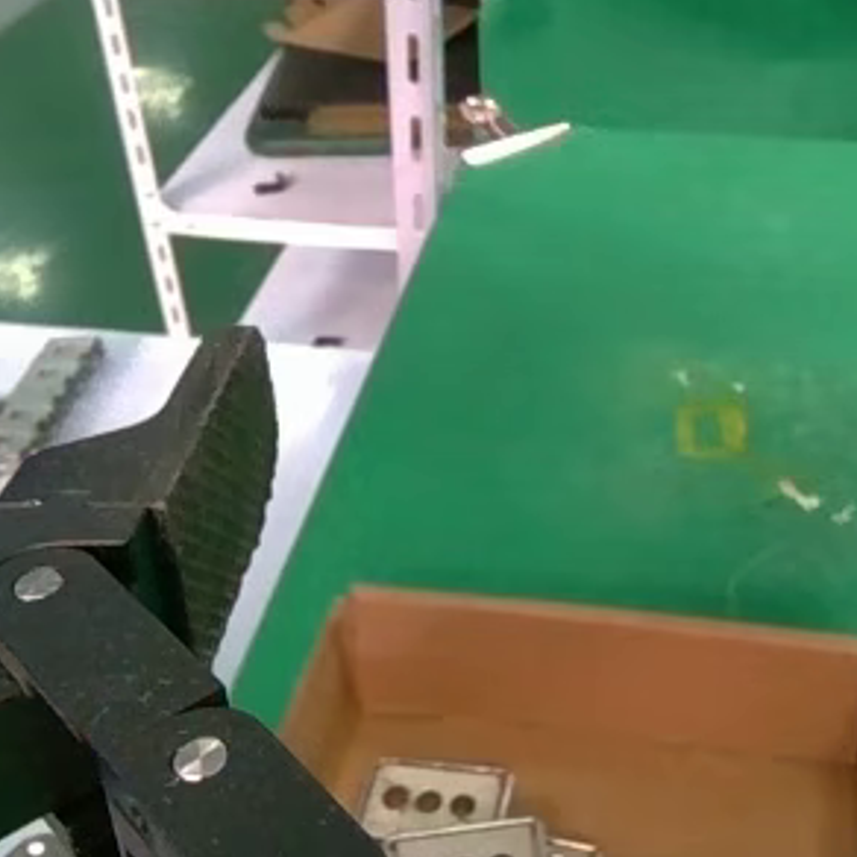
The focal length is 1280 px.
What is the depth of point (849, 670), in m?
0.409
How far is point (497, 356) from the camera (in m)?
0.627
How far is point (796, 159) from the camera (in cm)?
80.2
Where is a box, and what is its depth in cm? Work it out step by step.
Position in the image: (691, 735)
Opposite edges: (591, 840), (618, 613)
Size in pixels = √((618 − 591)² + (840 − 613)²) = 229 px
Real size ≈ 7.3 cm
Distance = focal length × real size ÷ size in pixels = 1280 × 7.3 ÷ 229 = 40.8 cm
